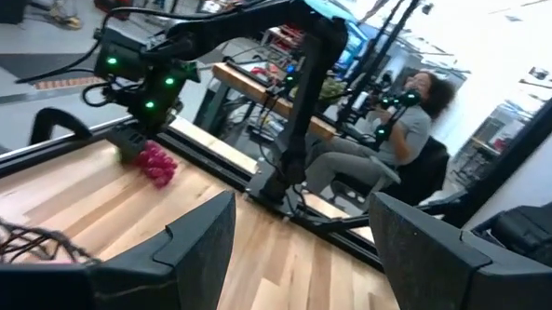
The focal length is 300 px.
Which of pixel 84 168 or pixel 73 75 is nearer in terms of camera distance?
pixel 84 168

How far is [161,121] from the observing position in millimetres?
564

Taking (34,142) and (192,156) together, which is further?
(192,156)

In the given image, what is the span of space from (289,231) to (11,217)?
46.8cm

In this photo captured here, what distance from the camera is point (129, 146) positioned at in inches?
22.85

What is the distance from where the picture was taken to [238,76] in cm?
170.3

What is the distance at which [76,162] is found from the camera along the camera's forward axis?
0.531 meters

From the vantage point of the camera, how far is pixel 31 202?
0.425 meters

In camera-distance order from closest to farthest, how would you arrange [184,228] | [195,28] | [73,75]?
1. [184,228]
2. [195,28]
3. [73,75]

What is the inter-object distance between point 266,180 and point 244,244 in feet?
0.715

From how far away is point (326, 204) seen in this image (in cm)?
81.1

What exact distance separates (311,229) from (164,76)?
1.480 feet

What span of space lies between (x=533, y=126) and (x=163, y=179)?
0.700 metres

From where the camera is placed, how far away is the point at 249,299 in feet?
1.528

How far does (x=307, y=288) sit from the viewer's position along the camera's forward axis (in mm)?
543

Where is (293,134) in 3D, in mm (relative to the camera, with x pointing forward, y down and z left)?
(632, -43, -37)

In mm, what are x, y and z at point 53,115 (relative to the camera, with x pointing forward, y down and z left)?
(549, -71, 405)
